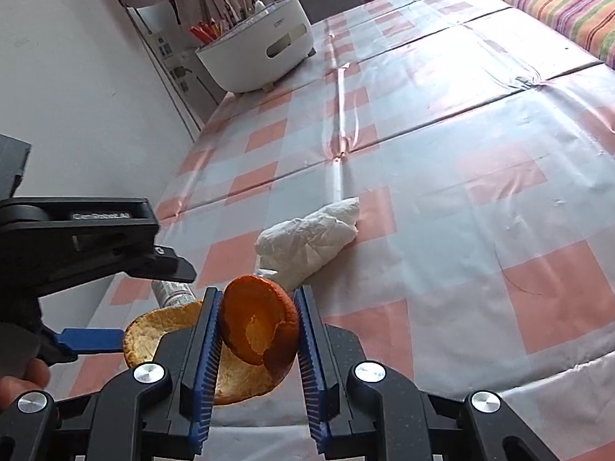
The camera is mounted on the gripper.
Is the width of the tissue under 2 centimetres?

no

is the tissue closer to the camera than the orange peel or farther? one word please

farther

In the camera image, is the tissue up or down from the orange peel?

up

